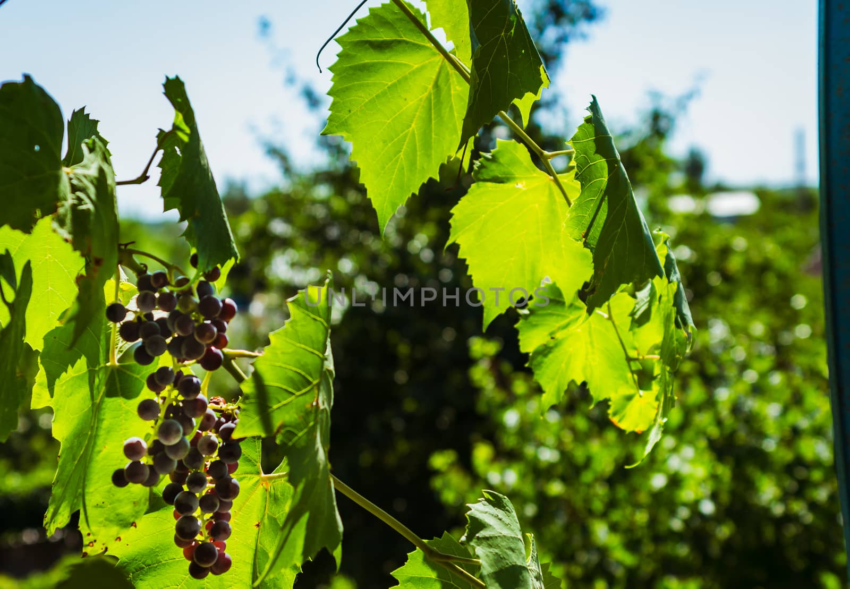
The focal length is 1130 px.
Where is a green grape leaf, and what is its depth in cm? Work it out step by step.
Pixel: (297, 423)
Opposite edges: (295, 296), (303, 561)
Apparent size = sqrt((303 - 295)^2 + (561 - 296)^2) = 265 px
Real size: about 13.4 cm
Distance from the camera = focal length * real size / apparent size = 1130 * 13.4 / 265 = 57.1 cm
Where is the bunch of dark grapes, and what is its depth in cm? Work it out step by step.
Pixel: (185, 415)
Opposite edges: (162, 272), (201, 578)
Apparent size = sqrt((201 - 162)^2 + (578 - 272)^2) = 308 px
Real size: about 16.7 cm
Distance from the camera = focal length * real size / apparent size = 1130 * 16.7 / 308 = 61.3 cm
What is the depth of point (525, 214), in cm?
85.2
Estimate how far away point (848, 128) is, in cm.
74.5
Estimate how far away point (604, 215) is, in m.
0.70
